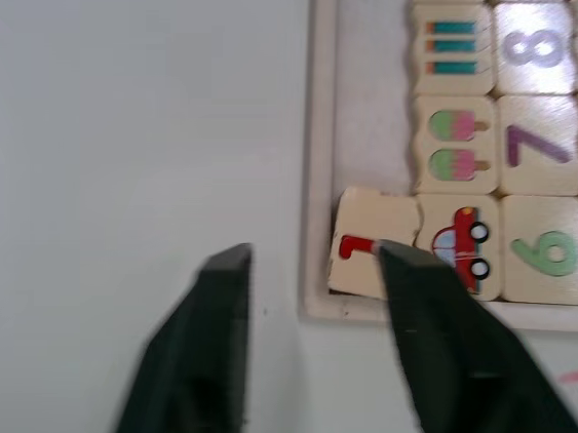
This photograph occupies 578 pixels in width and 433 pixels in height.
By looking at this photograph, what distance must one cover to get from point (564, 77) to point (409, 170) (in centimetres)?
6.4

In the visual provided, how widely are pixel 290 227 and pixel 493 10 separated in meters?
0.108

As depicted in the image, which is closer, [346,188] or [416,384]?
[416,384]

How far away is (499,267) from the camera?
134 mm

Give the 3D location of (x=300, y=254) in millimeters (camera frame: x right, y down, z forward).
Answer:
(4, 13, 140)

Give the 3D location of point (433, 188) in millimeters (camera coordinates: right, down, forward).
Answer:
(49, -10, 138)

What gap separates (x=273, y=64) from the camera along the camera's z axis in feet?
0.493

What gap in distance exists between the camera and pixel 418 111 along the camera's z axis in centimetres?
14.3

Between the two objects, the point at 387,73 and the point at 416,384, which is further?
the point at 387,73

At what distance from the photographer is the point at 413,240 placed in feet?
0.445

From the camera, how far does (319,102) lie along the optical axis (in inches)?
5.76

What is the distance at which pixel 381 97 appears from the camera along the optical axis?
146mm

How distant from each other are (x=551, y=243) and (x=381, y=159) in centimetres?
6.2

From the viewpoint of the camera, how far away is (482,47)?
145 mm

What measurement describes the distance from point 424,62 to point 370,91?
22 millimetres

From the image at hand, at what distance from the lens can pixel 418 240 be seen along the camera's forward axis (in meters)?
0.136

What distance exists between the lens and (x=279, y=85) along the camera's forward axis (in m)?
0.149

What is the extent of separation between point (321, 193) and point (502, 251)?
0.205 feet

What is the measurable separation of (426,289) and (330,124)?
0.084m

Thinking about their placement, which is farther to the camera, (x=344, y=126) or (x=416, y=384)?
(x=344, y=126)

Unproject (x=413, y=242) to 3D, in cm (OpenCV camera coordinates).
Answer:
(4.1, 0.9, 13.6)
